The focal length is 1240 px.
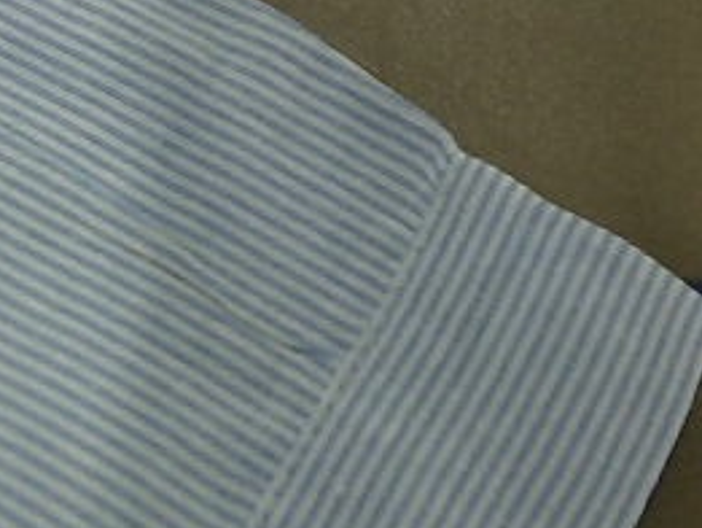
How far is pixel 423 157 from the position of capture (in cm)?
18.9

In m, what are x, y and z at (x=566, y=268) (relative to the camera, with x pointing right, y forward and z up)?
(0.031, 0.181, 0.000)

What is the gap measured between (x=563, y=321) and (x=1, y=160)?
3.51 inches

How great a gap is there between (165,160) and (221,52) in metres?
0.02

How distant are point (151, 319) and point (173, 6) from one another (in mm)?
52

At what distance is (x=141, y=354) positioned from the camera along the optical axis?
0.596 ft

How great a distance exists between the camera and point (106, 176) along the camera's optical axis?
19.2cm

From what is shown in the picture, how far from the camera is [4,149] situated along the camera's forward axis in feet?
0.63

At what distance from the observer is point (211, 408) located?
0.18 m

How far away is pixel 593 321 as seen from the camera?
0.18 meters

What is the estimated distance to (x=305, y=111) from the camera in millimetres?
193

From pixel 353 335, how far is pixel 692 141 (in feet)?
0.19

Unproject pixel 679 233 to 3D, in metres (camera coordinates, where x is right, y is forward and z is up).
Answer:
(0.048, 0.185, 0.005)

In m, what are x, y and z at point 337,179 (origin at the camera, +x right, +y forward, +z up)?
(-0.002, 0.190, 0.013)

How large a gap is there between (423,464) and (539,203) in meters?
0.04

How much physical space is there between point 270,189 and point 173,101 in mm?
22

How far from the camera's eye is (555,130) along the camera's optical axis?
0.19m

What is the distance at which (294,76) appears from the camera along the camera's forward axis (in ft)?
0.64
